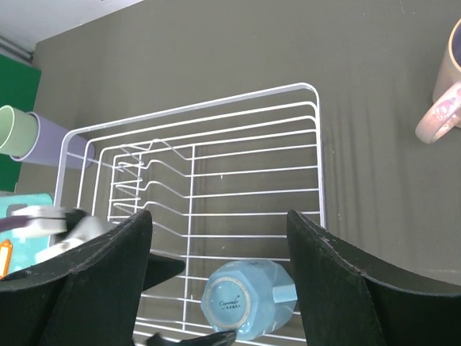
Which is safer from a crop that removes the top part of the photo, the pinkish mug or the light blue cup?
The light blue cup.
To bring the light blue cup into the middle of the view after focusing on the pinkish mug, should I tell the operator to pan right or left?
Left.
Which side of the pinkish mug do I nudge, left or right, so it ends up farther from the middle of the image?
Left.
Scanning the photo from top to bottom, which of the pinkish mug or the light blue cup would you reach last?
The light blue cup.
